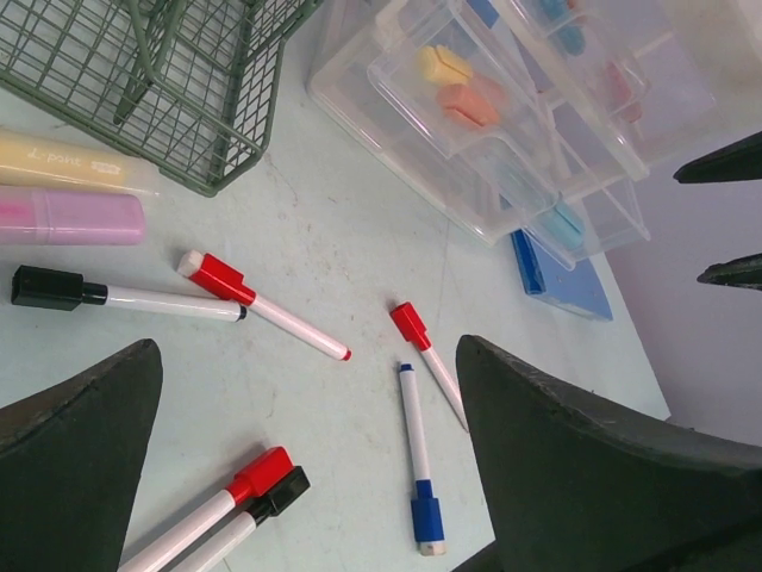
If the image were displayed upside down on a monitor, which of the blue-capped marker seen at (426, 518) or the red-capped marker seen at (210, 273) would a viewer see further up the screen?
the blue-capped marker
A speaker who always confuses left and right asks for 'the left one' of the blue-capped marker seen at (426, 518) and the red-capped marker seen at (210, 273) in this picture. Which do they actually want, the blue-capped marker seen at (426, 518) or the red-capped marker seen at (210, 273)?
the blue-capped marker
Which way could the blue-capped marker seen at (426, 518) slide in the image and risk hitting the red-capped marker seen at (210, 273), right or left?
left
